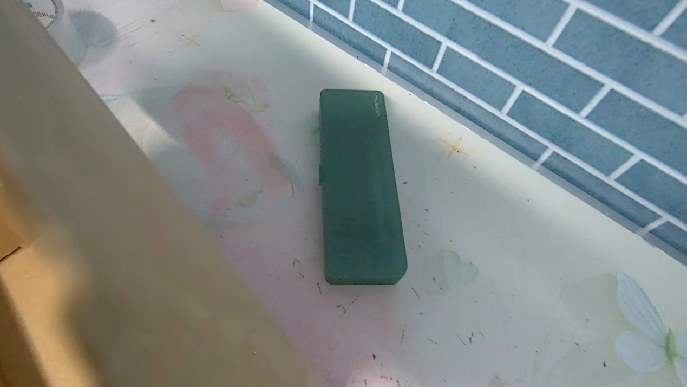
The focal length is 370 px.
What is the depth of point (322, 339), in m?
0.302
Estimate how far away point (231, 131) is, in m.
0.390
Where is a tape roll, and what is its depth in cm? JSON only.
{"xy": [43, 2], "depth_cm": 40.5}
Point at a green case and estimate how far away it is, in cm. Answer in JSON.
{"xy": [365, 246], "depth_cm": 31.3}
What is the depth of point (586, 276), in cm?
34.6
